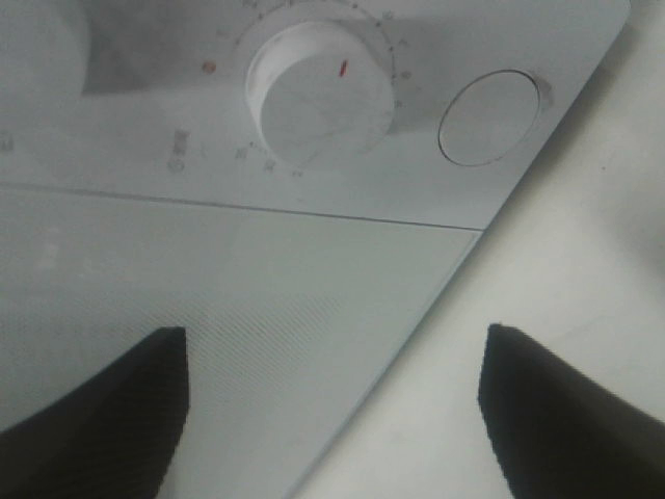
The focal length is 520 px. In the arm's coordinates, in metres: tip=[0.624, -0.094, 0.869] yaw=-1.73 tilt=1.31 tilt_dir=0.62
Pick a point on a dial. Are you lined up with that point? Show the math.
Dial: at (320, 88)
Where the gripper would land if it went straight down: (661, 383)
Gap right in the picture ≈ 0.016 m, ignoring height (the point only appears left of the landing spot because of the viewpoint)
Gap up in the picture ≈ 0.063 m
Picture right, in the arm's axes = (cos(yaw), sin(yaw)) = (cos(-1.73), sin(-1.73)) = (-0.159, -0.987)
Picture up, in the arm's axes = (-sin(yaw), cos(yaw)) = (0.987, -0.159)
Move = gap right · picture right + gap up · picture up = 0.016 · (-0.159, -0.987) + 0.063 · (0.987, -0.159) = (0.060, -0.026) m
Target = tip + move = (0.624, -0.094) + (0.060, -0.026) = (0.684, -0.120) m
Distance to move = √(0.060² + (-0.026)²) = 0.065 m
Lined up (within 0.02 m)? 0.065 ≥ 0.02, so no
